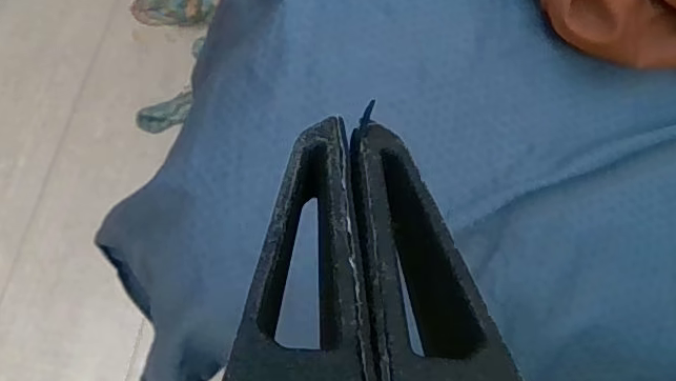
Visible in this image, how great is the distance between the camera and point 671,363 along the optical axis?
37.5cm

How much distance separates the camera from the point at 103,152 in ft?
3.170

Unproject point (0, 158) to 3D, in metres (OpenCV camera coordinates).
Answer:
(-0.466, -0.044, 0.908)

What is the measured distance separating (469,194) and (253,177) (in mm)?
119

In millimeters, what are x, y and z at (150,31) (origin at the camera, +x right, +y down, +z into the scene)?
(-300, -254, 1062)

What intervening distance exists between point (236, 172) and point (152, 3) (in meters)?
0.782

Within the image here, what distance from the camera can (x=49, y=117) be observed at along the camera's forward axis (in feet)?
3.089

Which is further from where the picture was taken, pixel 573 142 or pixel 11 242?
pixel 11 242

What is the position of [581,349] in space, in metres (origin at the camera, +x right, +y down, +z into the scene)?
(0.127, 0.083, 0.373)

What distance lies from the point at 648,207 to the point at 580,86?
79 mm

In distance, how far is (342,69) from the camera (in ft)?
1.300

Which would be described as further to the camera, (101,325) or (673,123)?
(101,325)

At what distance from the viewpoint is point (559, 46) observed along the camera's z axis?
1.378 ft

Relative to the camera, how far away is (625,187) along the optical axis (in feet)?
1.281

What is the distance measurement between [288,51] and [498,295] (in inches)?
7.12

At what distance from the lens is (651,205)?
1.274ft

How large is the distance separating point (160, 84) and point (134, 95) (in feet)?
0.150

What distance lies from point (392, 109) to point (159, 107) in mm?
702

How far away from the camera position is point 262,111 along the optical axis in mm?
388

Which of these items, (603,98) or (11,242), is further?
(11,242)

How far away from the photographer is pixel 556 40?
1.385ft
